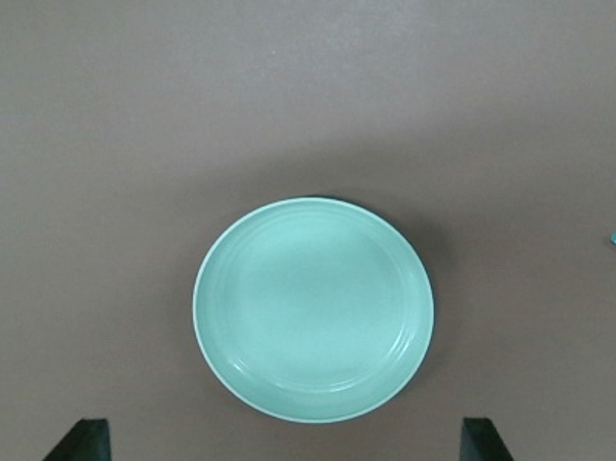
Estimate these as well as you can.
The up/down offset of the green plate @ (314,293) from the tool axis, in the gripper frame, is 1.5 in down.
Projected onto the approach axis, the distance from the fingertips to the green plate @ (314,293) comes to 13.1 in.
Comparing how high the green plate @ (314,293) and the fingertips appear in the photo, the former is higher.
